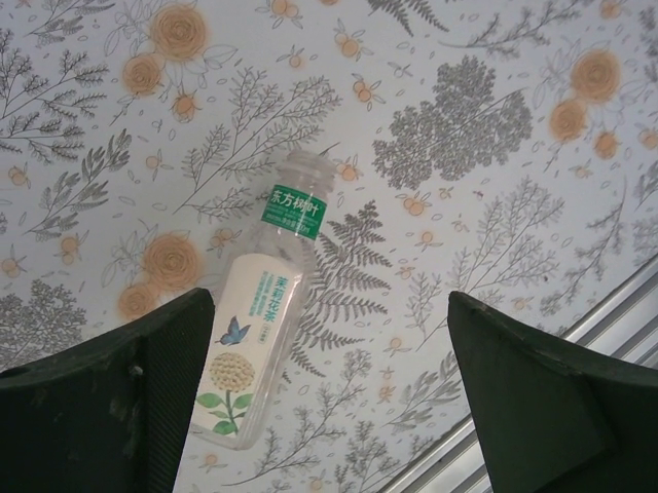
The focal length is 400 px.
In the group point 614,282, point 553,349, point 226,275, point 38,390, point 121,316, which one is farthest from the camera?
point 614,282

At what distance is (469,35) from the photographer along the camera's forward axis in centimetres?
31.0

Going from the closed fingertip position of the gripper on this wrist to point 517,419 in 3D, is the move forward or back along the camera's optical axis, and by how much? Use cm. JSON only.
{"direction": "back", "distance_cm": 5.9}

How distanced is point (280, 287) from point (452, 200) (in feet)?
0.517

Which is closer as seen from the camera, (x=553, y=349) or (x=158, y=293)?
(x=553, y=349)

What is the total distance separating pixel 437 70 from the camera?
1.020 ft

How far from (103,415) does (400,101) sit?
0.293m

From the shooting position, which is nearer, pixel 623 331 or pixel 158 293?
pixel 158 293

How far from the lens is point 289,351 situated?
309 millimetres

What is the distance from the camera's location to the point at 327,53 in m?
0.305

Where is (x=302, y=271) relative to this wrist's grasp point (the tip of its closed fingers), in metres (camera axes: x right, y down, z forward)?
(-0.016, -0.003, 0.116)

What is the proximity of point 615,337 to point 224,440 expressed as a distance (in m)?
0.325

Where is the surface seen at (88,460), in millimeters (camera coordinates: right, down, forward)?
(-45, 41, 76)

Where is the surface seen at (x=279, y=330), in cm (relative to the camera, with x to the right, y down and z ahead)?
(-2.9, 5.3, 25.8)

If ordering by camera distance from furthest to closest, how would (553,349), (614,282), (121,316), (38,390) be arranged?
(614,282) > (121,316) > (553,349) > (38,390)

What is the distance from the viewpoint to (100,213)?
0.999 feet

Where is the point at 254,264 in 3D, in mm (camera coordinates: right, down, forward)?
(-45, 11, 257)

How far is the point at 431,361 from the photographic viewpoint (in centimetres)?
33.0

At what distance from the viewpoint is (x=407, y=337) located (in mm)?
327

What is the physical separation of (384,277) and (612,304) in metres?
0.196

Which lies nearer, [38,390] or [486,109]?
[38,390]

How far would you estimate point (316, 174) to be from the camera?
0.891 ft

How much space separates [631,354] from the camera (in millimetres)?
340

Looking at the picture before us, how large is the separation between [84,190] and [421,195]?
0.847ft

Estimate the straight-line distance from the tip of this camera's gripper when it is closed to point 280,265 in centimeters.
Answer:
11.2

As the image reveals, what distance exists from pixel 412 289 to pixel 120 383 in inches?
10.38

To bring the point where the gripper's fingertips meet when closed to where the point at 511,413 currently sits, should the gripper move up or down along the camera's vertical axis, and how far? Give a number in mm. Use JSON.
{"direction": "down", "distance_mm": 20}
